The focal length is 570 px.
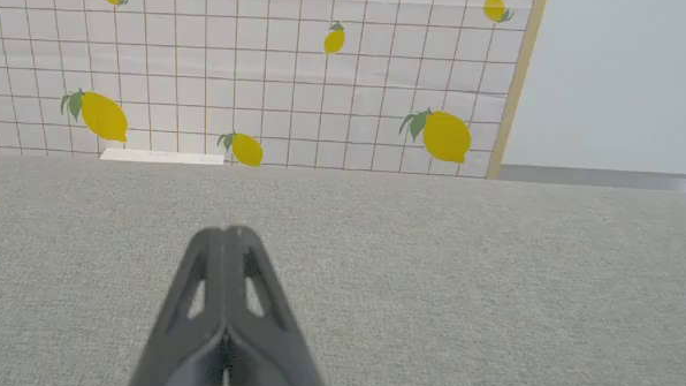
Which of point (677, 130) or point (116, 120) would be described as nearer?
point (116, 120)

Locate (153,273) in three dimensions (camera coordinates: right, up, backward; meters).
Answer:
(-0.112, -0.048, -0.321)

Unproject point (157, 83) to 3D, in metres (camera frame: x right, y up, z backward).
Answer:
(-0.319, 0.192, -0.935)

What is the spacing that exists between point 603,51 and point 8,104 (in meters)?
1.119

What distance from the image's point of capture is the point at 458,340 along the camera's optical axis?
1.014 feet

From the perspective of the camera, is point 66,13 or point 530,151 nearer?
point 66,13

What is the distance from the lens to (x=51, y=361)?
25.0cm

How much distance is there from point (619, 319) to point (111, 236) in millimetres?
301

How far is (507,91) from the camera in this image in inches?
39.96

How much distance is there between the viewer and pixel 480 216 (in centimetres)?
44.3

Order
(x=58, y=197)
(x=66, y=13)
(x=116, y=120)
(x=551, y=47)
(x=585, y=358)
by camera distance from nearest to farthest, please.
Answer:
(x=585, y=358), (x=58, y=197), (x=66, y=13), (x=116, y=120), (x=551, y=47)

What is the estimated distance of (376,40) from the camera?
0.948m

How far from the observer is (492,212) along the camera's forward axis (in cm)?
45.0

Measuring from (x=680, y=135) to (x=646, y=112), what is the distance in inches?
3.77

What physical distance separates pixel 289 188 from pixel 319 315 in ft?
0.523

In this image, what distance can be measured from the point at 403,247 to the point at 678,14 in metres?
1.044

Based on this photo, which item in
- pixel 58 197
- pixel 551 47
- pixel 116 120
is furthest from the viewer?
pixel 551 47

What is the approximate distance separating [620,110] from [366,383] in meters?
1.143

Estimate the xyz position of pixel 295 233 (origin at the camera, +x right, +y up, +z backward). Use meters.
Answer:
(-0.033, -0.027, -0.380)

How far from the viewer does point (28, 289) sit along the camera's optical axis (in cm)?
29.2

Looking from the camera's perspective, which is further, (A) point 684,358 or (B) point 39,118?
(B) point 39,118

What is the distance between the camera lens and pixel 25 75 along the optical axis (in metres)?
0.899

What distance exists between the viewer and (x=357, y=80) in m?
0.974
